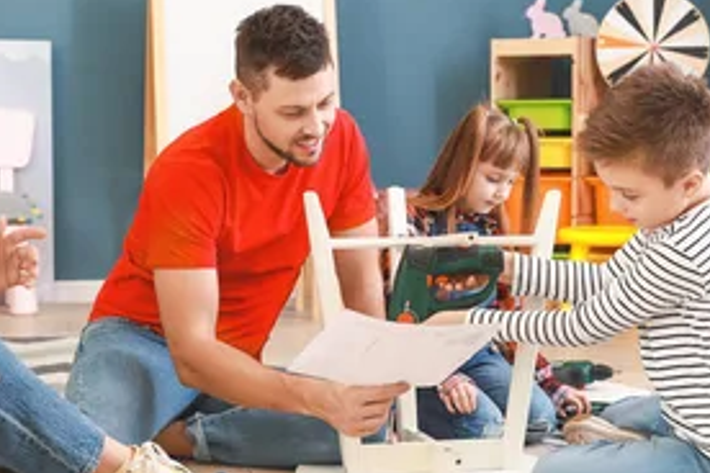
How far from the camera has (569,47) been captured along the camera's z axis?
14.0 ft

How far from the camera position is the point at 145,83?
14.7 ft

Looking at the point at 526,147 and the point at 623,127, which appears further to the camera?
the point at 526,147

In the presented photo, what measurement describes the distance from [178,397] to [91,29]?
7.89ft

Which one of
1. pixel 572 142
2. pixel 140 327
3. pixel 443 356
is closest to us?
pixel 443 356

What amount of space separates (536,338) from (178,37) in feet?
8.07

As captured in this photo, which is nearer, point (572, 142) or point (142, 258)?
point (142, 258)

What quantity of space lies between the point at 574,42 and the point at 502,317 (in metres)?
2.37

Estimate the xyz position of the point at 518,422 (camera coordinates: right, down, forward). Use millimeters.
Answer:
(237, 271, 2173)

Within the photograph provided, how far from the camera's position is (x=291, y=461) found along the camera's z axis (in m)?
2.28

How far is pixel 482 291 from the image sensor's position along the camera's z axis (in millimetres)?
2085

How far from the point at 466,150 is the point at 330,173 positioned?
350 mm

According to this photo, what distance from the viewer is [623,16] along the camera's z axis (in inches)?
165

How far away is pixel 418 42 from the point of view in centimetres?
465

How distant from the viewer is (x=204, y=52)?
4.29 m

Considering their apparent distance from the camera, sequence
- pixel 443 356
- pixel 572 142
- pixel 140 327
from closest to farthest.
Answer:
pixel 443 356, pixel 140 327, pixel 572 142

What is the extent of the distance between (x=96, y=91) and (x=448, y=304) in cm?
262

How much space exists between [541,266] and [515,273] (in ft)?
0.13

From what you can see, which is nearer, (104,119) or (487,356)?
(487,356)

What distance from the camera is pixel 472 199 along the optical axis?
2.48 meters

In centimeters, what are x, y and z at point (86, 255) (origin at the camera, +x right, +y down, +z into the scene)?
(-82, 6, 450)

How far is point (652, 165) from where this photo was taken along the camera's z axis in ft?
6.40

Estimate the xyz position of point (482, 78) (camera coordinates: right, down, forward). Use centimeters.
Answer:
(40, -50, 469)
